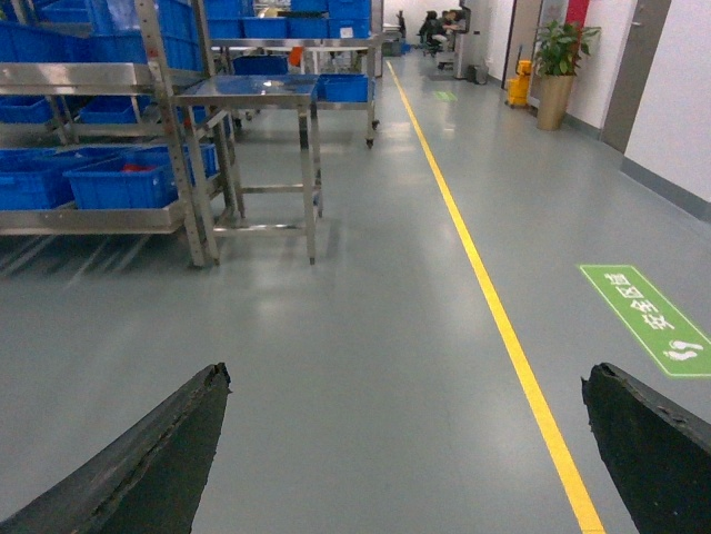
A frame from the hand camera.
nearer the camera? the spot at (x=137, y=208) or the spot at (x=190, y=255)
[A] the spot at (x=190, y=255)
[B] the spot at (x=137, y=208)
B
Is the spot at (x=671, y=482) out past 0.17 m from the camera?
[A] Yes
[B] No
B
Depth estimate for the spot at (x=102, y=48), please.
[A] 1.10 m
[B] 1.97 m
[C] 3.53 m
B
